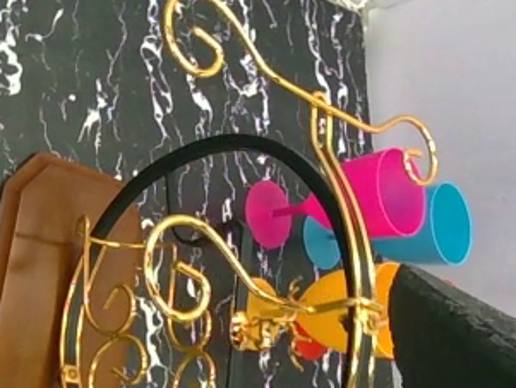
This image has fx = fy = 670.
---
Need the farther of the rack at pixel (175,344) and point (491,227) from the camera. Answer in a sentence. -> That would be point (491,227).
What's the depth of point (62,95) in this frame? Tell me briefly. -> 56.8 centimeters.
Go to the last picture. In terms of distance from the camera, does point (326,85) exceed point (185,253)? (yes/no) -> yes
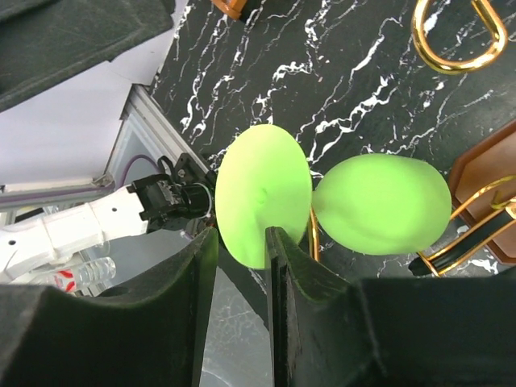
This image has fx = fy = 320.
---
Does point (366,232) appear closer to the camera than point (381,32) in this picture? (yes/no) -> yes
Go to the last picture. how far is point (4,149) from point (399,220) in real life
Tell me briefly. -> About 71.7 centimeters apart.
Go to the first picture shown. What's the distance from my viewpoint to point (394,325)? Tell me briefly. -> Roughly 14.8 centimeters.
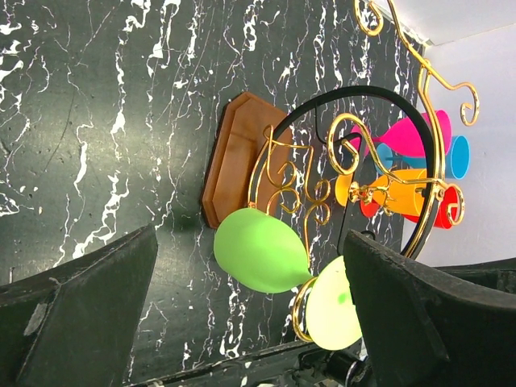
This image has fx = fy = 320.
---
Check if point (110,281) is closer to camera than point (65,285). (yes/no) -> no
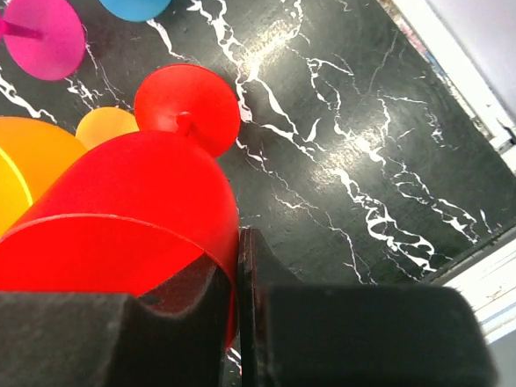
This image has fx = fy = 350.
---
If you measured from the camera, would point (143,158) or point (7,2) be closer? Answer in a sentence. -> Point (143,158) sits closer.
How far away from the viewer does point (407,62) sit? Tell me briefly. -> 29.0 centimeters, roughly.
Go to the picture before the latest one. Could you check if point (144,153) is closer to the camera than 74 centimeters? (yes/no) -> yes
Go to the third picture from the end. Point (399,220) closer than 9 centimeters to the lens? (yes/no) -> no
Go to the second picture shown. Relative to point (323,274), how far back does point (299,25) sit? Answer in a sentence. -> That's about 35.1 centimeters.
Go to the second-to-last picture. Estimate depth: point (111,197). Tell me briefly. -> Looks like 39.0 centimeters.
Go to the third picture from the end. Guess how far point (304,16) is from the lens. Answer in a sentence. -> I'd estimate 43.2 centimeters.
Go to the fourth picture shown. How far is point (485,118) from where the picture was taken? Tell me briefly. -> Somewhere near 29.8 centimeters.
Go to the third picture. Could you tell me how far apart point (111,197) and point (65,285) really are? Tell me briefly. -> Roughly 33.6 centimeters in a straight line.
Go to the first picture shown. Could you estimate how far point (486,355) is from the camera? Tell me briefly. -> 10.2 centimeters, roughly.
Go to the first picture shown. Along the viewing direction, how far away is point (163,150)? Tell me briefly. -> Close to 64.6 centimeters.
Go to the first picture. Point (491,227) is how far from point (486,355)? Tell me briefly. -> Roughly 79.7 centimeters in a straight line.
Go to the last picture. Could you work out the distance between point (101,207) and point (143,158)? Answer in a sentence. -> I get 3.0 centimeters.
